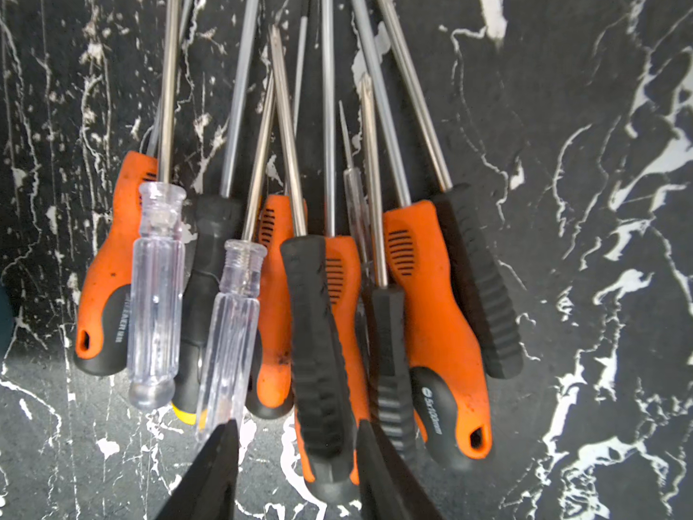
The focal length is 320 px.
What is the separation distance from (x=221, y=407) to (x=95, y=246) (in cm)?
8.7

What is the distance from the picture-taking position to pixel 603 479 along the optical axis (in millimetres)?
176

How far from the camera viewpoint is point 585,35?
13.1 centimetres

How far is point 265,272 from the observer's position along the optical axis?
11.8 cm

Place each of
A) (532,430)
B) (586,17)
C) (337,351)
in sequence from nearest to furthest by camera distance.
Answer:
1. (337,351)
2. (586,17)
3. (532,430)

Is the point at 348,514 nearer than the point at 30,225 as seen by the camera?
No

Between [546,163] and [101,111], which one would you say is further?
[546,163]

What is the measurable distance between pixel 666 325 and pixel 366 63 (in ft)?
0.539

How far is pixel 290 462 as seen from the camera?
15.7 cm

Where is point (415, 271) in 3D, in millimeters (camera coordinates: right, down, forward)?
(24, 4, 121)

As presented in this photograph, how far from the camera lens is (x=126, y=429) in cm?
14.6

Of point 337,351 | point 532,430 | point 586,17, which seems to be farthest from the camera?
point 532,430

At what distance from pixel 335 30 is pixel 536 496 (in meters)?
0.219

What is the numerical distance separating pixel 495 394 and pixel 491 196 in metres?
0.085

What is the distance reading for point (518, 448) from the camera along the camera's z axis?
0.169 meters

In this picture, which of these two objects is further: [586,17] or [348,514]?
[348,514]

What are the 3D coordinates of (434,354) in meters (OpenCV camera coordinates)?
(0.031, 0.032, 0.124)

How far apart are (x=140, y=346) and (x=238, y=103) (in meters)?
0.090

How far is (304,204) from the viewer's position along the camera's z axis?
12.0 cm

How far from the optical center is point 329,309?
0.360 ft

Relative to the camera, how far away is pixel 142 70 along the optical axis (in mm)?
114

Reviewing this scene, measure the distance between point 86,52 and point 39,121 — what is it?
3.3 cm

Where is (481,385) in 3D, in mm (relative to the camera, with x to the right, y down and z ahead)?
(48, 42, 126)
